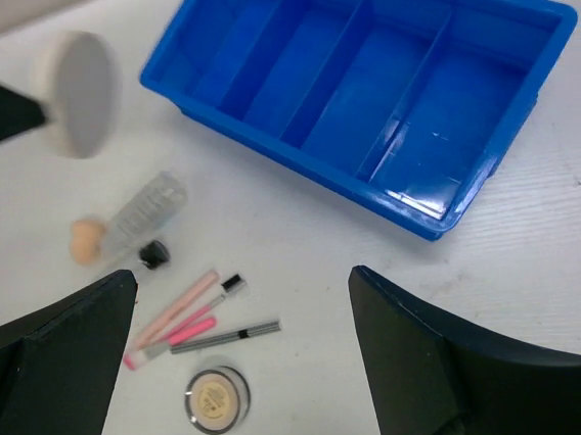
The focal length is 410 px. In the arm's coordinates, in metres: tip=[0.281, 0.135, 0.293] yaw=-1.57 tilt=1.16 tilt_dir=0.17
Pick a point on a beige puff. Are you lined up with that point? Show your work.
Beige puff: pixel (88, 231)
Going straight down, the gripper lands at: (351, 307)
Offset right in the picture ≈ -0.301 m
Offset up in the picture ≈ 0.095 m
Picture right, in the arm's axes = (cos(yaw), sin(yaw)) = (cos(-1.57), sin(-1.57)) = (0.001, -1.000)
Picture up, in the arm's axes = (-sin(yaw), cos(yaw)) = (1.000, 0.001)
Move = offset right * picture right + offset up * picture up = -0.301 * (0.001, -1.000) + 0.095 * (1.000, 0.001) = (0.095, 0.301) m
Goal = tip + move = (0.281, 0.135) + (0.095, 0.301) = (0.376, 0.436) m
Length of the move = sqrt(0.095^2 + 0.301^2) = 0.316 m
Lined up (within 0.02 m)? 0.316 >= 0.02, so no
